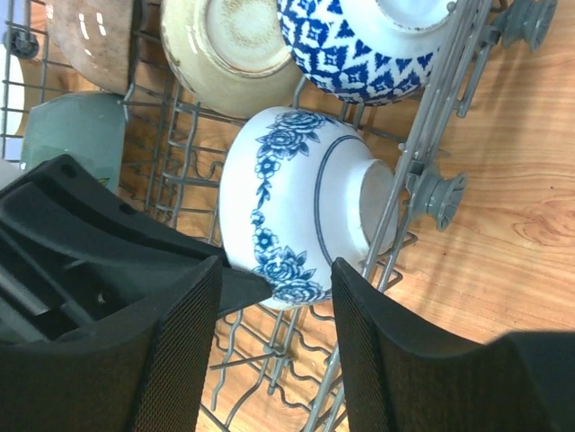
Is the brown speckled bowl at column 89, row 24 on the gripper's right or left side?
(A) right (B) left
B
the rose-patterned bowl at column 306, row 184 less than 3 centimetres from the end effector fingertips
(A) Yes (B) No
B
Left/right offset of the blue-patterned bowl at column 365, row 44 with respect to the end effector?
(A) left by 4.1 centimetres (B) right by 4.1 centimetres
B
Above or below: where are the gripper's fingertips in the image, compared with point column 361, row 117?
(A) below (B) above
A
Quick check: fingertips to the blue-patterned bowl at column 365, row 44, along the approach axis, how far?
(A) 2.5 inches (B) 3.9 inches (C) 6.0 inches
B
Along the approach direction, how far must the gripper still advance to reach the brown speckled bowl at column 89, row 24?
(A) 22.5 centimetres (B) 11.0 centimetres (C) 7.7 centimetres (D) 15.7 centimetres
A
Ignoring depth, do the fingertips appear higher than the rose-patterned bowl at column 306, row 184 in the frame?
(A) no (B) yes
A
